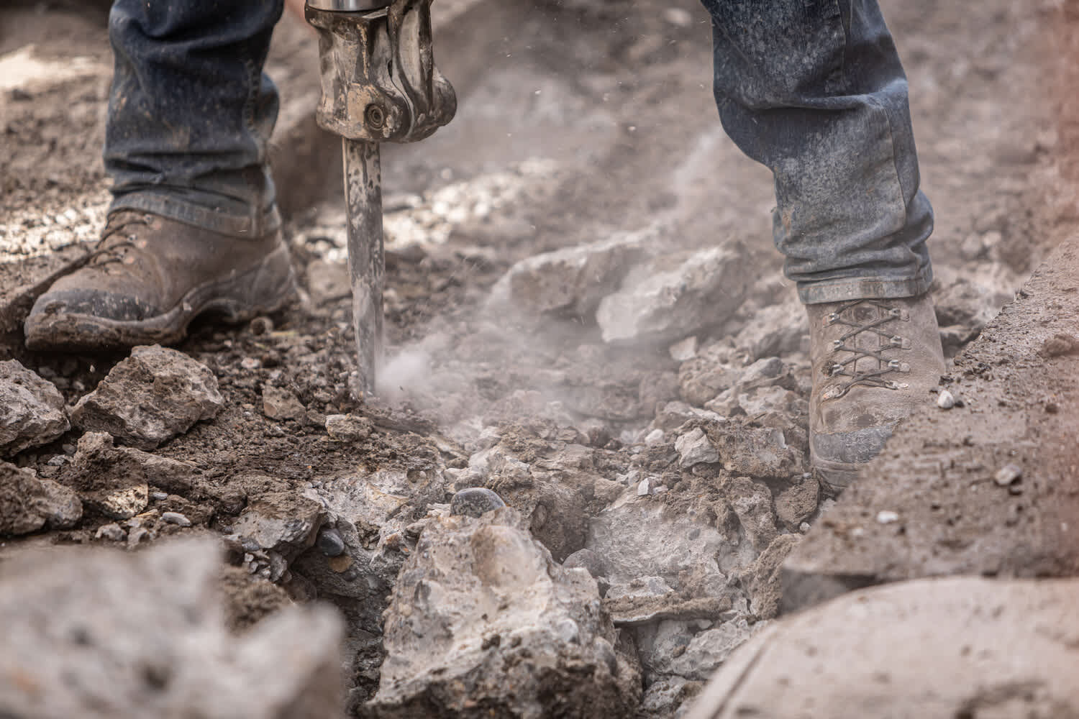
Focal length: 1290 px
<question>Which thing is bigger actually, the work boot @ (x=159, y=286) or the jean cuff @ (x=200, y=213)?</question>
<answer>my pick is the work boot</answer>
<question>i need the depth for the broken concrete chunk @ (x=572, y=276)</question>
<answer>Roughly 1.41 m from the viewpoint.</answer>
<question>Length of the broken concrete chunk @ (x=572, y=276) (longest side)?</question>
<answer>Approximately 0.19 m.</answer>
